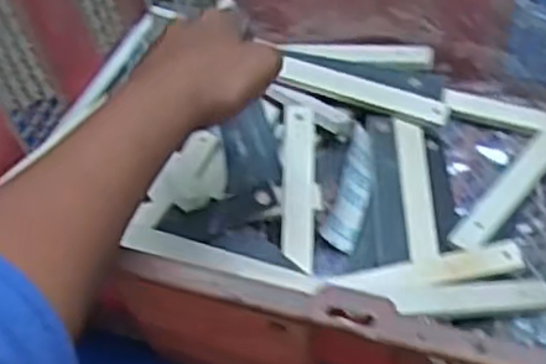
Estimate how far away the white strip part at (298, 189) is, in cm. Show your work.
Edge pixels: (299, 106), (299, 269)
Physical size ≈ 11.4 cm
Apparent size = 269 − 106 = 163 px
Focal length ≈ 820 px
Depth = focal length × physical size ÷ apparent size = 820 × 11.4 ÷ 163 = 57.3 cm
